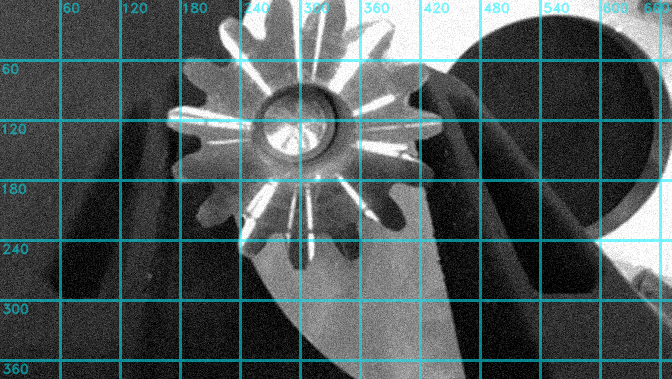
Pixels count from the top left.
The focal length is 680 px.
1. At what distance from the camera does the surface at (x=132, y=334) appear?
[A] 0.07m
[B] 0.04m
A
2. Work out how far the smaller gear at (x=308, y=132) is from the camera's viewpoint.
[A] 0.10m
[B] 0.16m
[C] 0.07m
A
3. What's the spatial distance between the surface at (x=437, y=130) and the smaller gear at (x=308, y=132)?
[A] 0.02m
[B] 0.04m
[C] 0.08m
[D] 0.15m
A
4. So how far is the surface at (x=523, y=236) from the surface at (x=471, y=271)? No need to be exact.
0.01m
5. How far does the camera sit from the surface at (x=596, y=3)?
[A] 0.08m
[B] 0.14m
B
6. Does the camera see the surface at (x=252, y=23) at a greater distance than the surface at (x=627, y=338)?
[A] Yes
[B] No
A
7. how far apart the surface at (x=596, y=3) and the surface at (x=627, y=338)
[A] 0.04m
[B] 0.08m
B
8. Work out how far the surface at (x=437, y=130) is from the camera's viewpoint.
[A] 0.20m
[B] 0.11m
B
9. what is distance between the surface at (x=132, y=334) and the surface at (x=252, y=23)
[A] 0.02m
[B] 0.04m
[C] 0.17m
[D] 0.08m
D
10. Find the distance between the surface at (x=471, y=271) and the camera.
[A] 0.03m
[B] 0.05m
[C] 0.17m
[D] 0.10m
D
